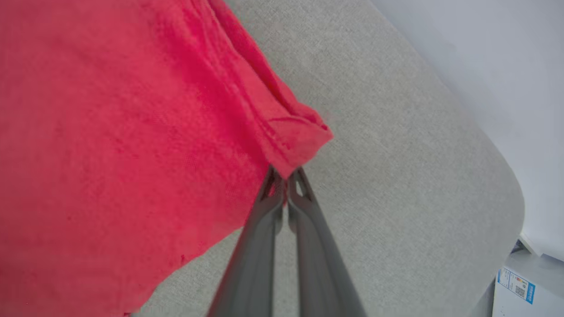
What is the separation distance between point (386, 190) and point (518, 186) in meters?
0.244

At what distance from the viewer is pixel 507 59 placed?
0.947 ft

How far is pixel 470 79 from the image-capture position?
1.158ft

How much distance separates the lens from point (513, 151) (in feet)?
1.343

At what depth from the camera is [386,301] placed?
24.7 centimetres

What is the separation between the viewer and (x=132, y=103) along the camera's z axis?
17.8 cm

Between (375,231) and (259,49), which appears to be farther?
(375,231)

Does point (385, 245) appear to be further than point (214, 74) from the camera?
Yes

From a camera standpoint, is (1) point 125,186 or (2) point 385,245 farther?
(2) point 385,245

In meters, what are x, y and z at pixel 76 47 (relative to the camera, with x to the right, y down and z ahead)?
(-0.160, -0.087, 0.165)

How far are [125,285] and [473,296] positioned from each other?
41.6cm

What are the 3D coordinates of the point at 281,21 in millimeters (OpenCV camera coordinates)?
(0, -123, 195)

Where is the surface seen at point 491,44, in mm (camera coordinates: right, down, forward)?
(288, -156, 288)

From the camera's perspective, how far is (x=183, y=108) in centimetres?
18.4

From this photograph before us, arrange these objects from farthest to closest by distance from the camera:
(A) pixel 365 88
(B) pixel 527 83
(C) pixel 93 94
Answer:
(B) pixel 527 83 > (A) pixel 365 88 > (C) pixel 93 94

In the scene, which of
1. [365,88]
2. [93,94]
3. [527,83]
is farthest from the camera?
[527,83]

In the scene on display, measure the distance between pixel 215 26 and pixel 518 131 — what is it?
0.510 meters

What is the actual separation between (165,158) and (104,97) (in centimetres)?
6.8

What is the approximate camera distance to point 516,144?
15.48 inches

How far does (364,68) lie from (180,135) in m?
0.184

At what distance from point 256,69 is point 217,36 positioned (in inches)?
1.54

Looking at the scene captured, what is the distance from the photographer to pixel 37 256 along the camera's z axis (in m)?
0.169

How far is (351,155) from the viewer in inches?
8.53
